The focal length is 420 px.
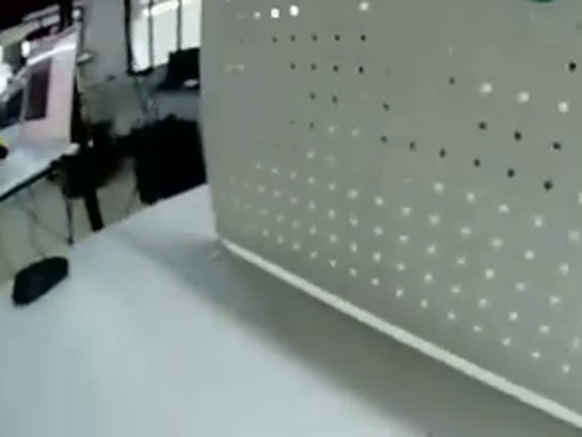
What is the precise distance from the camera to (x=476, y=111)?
0.247m

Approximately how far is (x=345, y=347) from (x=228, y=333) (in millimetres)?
117

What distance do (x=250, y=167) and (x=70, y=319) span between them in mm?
277

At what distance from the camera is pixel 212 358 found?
36.7 cm

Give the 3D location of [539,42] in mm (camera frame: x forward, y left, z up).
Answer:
(201, -133, 112)

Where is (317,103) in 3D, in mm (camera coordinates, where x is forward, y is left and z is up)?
(352, -18, 98)

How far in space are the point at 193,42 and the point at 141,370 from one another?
5.607m

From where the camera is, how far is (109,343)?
0.403 m

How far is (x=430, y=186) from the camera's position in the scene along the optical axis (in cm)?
29.1

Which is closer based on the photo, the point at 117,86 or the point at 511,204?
the point at 511,204

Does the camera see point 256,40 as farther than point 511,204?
Yes

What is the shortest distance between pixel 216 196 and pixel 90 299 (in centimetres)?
20.5

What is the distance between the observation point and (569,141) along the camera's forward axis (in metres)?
0.204

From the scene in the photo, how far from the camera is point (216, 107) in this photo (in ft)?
1.544

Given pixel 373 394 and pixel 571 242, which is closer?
pixel 571 242

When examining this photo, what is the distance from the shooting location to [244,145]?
451 mm

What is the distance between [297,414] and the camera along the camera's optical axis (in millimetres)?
298

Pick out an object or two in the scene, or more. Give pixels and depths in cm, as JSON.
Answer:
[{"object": "white table", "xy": [153, 416], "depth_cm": 30.9}]
